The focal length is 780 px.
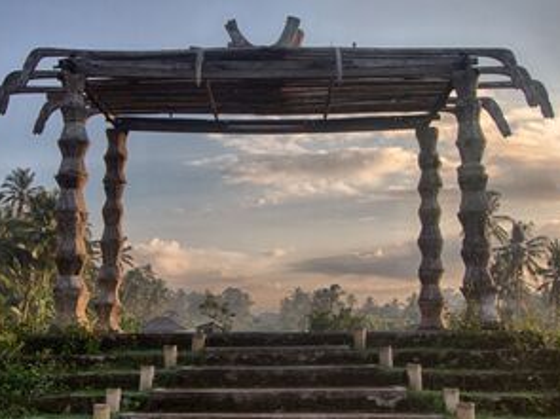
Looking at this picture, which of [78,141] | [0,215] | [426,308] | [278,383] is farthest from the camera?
[0,215]

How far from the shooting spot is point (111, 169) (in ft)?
45.9

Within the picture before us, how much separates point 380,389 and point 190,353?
9.32ft

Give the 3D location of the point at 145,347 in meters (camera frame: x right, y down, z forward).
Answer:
(-1.88, 1.93, 10.85)

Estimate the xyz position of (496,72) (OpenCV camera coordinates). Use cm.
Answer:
(332, -211, 1213)

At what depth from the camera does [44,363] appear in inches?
399

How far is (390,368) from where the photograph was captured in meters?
9.97

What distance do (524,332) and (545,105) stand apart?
3.54m

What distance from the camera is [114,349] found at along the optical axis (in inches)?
423

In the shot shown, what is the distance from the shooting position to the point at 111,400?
847cm

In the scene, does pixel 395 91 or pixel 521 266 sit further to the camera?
pixel 521 266

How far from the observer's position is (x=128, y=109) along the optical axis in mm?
13537

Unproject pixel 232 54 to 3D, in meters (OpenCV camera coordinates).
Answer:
(-0.73, -2.37, 11.79)

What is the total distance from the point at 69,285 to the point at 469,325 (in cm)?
582

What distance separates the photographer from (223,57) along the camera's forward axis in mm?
11815

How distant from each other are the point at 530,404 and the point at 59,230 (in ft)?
22.4

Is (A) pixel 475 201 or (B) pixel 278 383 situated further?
(A) pixel 475 201

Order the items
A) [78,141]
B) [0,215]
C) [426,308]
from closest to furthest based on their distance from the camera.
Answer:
1. [78,141]
2. [426,308]
3. [0,215]

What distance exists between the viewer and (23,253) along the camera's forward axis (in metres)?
58.1

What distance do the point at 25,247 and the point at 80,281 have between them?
158ft

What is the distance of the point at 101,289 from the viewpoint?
44.8ft

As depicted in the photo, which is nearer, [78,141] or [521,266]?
[78,141]

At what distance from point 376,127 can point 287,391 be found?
6507 mm
